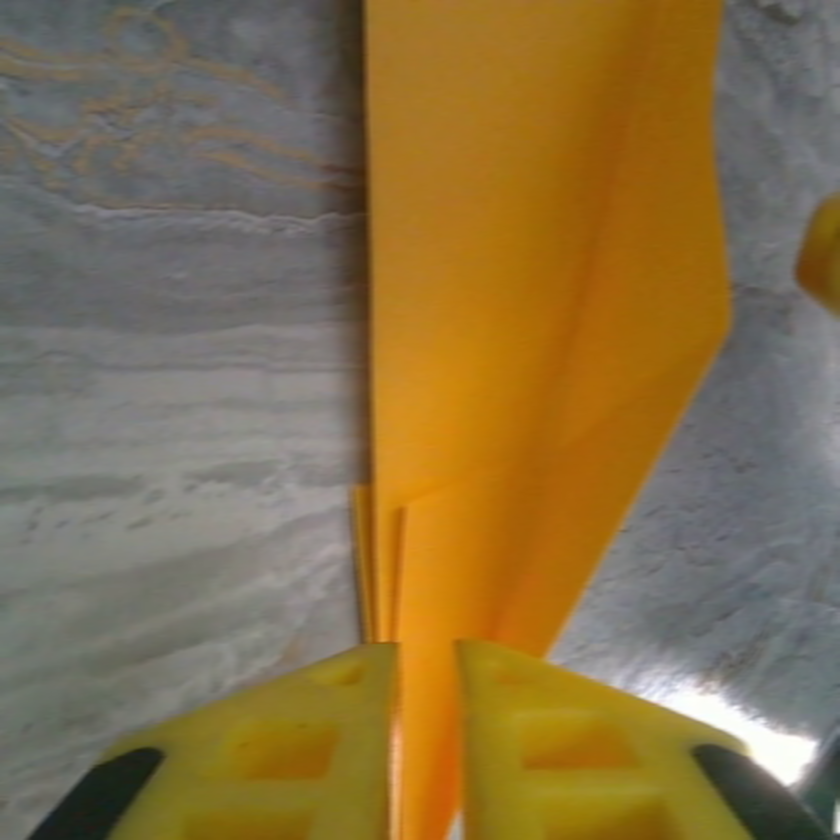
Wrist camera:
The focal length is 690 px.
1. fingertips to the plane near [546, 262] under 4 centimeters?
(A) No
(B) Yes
(A) No
